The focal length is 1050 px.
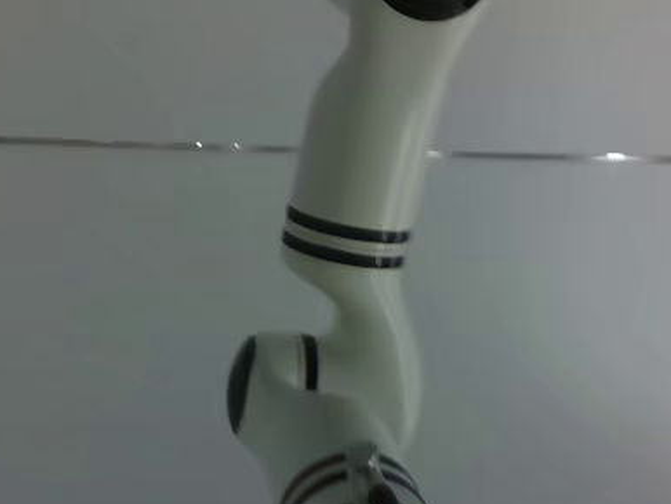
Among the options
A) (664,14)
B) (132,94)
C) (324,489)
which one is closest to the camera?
(324,489)

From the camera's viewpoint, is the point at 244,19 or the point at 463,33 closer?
the point at 463,33

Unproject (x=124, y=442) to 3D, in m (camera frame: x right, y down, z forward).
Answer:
(-0.175, 0.157, 0.859)

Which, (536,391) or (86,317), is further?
(536,391)

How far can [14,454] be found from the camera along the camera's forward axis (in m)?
0.831

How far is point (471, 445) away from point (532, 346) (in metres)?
0.107

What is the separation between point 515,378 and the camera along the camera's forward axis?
965 millimetres

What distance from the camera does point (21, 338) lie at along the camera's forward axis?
80.8cm

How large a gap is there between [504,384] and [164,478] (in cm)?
31.9

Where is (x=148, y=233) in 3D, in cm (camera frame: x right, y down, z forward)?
(-14.6, -1.4, 81.8)

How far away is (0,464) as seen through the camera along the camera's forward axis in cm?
82.9

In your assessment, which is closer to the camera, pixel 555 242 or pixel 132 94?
pixel 132 94

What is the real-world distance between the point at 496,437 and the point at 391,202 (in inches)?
22.23

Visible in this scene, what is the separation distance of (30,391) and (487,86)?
1.445 ft

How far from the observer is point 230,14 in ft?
2.610

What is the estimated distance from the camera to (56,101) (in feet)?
2.526

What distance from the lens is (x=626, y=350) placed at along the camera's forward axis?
0.996 m

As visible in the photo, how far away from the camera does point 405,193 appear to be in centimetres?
46.5

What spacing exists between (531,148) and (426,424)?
26.1 cm

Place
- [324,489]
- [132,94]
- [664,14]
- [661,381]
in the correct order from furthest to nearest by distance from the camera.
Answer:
[661,381] > [664,14] > [132,94] > [324,489]

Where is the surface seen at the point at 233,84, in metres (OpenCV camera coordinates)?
(-0.078, -0.128, 0.810)

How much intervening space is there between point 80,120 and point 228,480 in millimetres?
333

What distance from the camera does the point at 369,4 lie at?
42.8 centimetres
